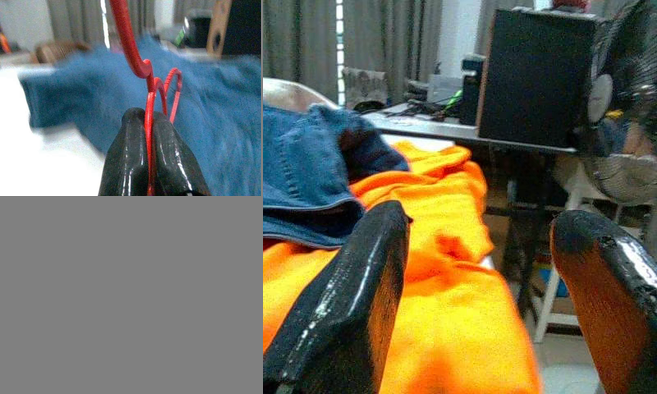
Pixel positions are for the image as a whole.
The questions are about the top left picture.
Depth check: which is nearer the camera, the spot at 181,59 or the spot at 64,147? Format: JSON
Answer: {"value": "spot at 64,147"}
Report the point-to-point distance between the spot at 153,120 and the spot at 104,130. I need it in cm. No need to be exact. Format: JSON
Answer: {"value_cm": 16}
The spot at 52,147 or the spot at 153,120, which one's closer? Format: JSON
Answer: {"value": "spot at 153,120"}
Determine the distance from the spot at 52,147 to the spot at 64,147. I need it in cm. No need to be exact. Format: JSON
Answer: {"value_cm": 2}
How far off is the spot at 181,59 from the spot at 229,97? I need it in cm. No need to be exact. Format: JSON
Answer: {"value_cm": 16}
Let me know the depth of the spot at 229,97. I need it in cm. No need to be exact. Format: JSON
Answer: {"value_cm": 26}
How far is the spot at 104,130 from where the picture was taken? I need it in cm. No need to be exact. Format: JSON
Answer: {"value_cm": 23}
